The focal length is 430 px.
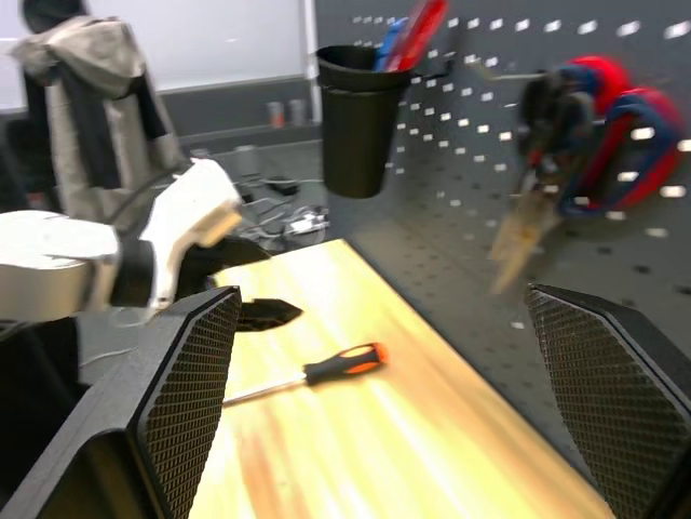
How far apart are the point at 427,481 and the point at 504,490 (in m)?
0.058

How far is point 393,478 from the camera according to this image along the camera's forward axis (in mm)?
334

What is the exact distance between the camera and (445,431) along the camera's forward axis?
365 mm

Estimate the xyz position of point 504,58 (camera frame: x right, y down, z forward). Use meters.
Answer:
(0.111, -0.135, 0.283)

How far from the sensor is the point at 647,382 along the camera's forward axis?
0.065m

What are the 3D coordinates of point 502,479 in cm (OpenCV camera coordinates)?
(12.6, 16.9, 32.6)

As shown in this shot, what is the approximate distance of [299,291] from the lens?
555 mm

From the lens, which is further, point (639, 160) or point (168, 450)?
point (639, 160)

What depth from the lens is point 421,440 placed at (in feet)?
1.183

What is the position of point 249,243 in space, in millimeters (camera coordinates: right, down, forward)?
(-79, -14, 372)

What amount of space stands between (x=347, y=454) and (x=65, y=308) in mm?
239

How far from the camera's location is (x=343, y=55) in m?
0.355

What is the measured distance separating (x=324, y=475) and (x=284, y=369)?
0.412 ft

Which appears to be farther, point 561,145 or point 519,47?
point 519,47

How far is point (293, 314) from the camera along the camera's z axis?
35.4 centimetres

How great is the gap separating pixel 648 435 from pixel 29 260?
0.913 ft

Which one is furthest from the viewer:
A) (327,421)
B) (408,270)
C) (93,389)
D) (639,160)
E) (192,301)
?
(408,270)

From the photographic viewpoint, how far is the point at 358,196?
0.372 metres

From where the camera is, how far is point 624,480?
0.070 meters

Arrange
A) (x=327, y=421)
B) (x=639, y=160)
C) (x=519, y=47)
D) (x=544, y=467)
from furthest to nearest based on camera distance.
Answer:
(x=327, y=421) > (x=544, y=467) > (x=519, y=47) > (x=639, y=160)

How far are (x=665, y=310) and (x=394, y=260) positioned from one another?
1.039ft

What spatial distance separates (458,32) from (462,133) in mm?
74

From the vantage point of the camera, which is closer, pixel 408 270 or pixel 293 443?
pixel 293 443
